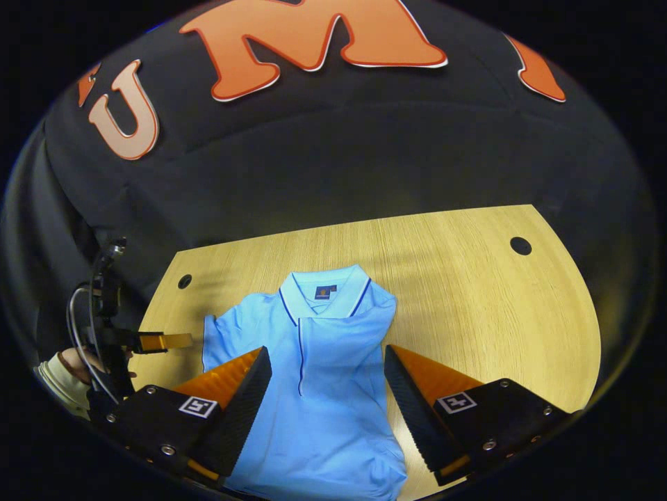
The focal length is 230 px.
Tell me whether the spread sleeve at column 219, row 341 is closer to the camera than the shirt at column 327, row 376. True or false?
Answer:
false
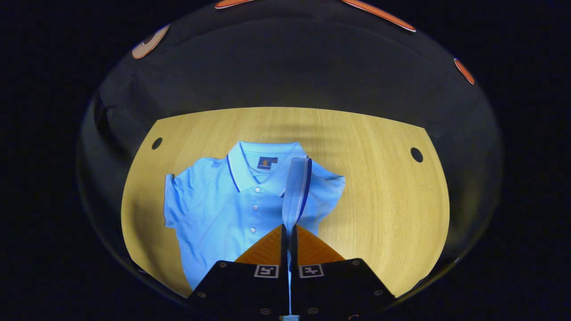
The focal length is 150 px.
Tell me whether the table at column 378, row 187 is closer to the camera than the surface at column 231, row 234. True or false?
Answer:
false
